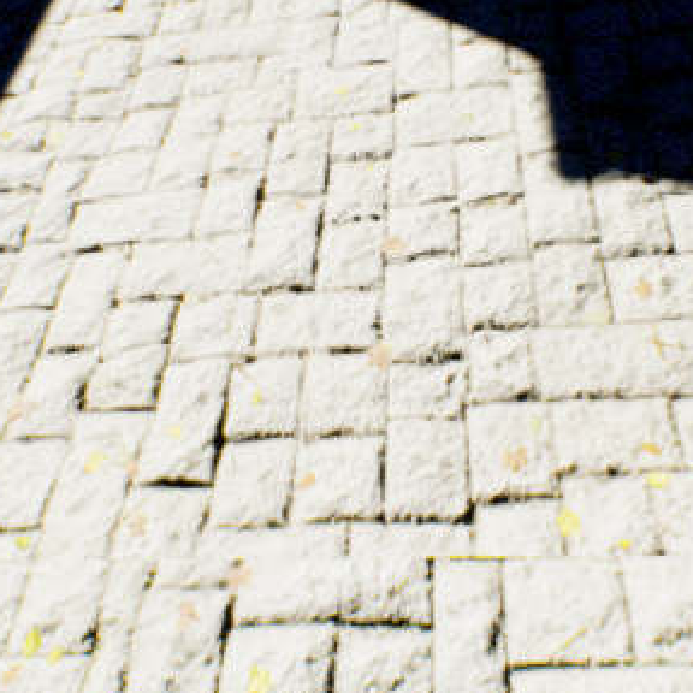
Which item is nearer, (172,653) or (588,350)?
(172,653)

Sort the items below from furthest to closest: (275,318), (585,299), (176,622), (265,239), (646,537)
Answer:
(265,239), (275,318), (585,299), (176,622), (646,537)

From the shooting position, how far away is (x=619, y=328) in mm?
3751

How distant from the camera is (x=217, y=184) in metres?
4.73

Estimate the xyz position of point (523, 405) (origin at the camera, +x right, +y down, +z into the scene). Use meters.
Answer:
(0.83, 0.24, 3.66)

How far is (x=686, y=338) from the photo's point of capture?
3.66 meters

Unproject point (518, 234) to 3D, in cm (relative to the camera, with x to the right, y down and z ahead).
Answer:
(94, -63, 412)

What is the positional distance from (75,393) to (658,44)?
4067mm

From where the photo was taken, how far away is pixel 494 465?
3.56 meters

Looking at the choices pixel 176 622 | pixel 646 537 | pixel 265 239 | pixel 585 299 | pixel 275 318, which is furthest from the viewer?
pixel 265 239

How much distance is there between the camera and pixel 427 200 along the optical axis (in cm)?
436

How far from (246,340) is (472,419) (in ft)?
4.10

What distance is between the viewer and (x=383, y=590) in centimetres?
341

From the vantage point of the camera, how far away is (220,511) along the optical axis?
3714mm

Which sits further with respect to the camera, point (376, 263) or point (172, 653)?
point (376, 263)

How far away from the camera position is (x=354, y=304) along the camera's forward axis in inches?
162

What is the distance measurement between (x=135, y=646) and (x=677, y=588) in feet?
7.16

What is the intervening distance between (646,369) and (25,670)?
2.96 metres

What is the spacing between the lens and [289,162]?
471cm

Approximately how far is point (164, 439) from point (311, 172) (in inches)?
70.2

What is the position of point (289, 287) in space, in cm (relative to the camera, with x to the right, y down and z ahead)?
(-30, -36, 424)

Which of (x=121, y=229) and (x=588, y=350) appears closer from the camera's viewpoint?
(x=588, y=350)

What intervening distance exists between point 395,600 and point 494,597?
15.6 inches
